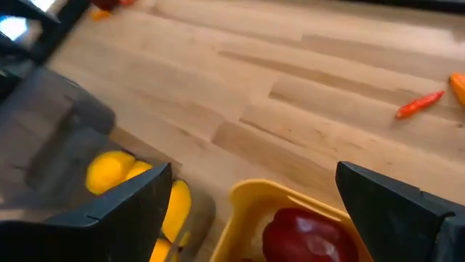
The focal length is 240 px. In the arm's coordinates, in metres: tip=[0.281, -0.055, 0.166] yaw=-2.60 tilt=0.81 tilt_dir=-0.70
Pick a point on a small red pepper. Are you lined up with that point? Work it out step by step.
Small red pepper: at (425, 101)
Spot straight below the gripper: (290, 199)
Gap right in the image ≈ 0.147 m
Gap up in the image ≈ 0.107 m
Image right, in the arm's axes = (cos(yaw), sin(yaw)) = (cos(-2.60), sin(-2.60)) = (-0.857, -0.516)
Image up, in the arm's axes = (-sin(yaw), cos(yaw)) = (0.516, -0.857)
Move = gap right × image right + gap up × image up = 0.147 × (-0.857, -0.516) + 0.107 × (0.516, -0.857) = (-0.071, -0.168) m
Target = tip + move = (0.281, -0.055) + (-0.071, -0.168) = (0.210, -0.223) m
Length of the move = √((-0.071)² + (-0.168)²) = 0.182 m
Lined up (within 0.02 m)? 0.182 ≥ 0.02, so no
